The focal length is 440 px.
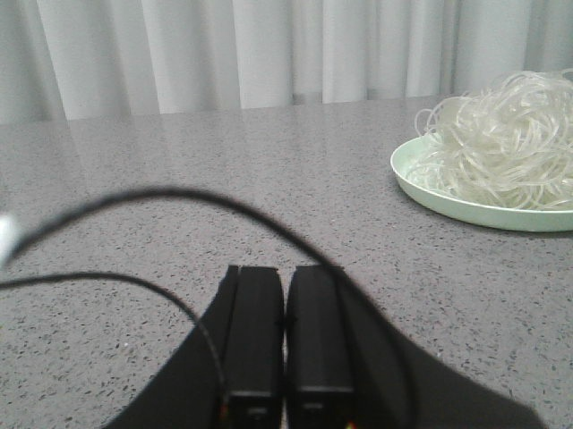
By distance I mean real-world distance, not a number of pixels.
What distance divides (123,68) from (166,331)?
1.942 feet

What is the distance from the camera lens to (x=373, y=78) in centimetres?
72.0

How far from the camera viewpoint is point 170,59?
0.676 metres

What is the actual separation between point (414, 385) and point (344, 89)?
2.124ft

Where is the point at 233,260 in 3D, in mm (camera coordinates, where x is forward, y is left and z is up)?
(290, 36, -44)

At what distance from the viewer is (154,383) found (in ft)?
0.226

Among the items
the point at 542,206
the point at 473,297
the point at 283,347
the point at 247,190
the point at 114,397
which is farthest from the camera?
the point at 247,190

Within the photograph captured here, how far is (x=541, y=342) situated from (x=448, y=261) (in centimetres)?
7.3

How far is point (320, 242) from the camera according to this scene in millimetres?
302

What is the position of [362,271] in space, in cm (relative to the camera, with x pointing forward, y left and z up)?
(26.7, -4.5, -4.7)

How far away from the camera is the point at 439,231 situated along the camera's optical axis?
30.4cm

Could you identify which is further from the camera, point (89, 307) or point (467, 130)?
point (467, 130)

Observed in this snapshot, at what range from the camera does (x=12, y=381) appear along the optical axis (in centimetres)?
20.8

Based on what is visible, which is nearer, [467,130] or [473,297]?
[473,297]

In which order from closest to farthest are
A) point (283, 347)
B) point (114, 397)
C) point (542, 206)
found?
point (283, 347) < point (114, 397) < point (542, 206)

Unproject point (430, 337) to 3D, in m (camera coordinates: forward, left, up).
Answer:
(0.213, -0.069, -0.069)

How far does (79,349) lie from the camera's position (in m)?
0.225

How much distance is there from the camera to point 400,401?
0.064m

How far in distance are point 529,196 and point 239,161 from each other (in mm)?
275

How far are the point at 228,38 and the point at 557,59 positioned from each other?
1.681 feet

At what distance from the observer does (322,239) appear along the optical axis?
30.5 centimetres

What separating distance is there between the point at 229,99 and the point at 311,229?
1.525 feet

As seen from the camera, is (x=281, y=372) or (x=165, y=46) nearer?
(x=281, y=372)
